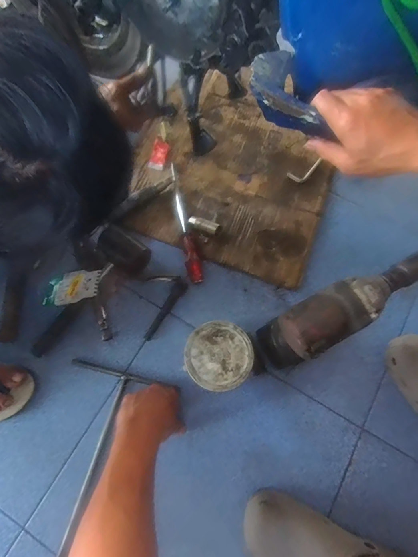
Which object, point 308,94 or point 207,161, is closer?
point 308,94

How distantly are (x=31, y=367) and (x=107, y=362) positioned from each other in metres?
0.130

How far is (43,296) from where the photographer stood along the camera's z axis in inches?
23.18

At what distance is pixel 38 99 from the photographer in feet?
0.716

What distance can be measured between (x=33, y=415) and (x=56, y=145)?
1.582 feet

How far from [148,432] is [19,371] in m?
0.305

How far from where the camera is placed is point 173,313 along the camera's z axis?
59.4 centimetres

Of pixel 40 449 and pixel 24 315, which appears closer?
pixel 40 449

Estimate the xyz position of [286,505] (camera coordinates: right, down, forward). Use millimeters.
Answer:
(114, 334, 456)

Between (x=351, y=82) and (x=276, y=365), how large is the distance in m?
0.439

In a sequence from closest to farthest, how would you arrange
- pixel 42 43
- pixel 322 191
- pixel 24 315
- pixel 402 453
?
pixel 42 43, pixel 402 453, pixel 24 315, pixel 322 191

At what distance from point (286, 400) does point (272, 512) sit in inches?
6.39

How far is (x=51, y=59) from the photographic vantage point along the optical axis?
0.228 metres

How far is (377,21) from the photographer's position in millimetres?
335

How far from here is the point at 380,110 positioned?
319 millimetres

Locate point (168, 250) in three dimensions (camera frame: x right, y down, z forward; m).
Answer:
(-0.082, -0.057, 0.626)

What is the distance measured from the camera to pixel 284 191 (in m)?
0.669

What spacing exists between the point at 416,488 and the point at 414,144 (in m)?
0.522

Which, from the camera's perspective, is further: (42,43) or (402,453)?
(402,453)

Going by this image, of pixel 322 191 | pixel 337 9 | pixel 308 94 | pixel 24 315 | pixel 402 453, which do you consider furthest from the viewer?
pixel 322 191

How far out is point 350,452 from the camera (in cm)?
51.7

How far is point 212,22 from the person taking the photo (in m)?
0.415

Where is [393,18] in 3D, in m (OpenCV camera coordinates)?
(0.196, -0.277, 0.330)
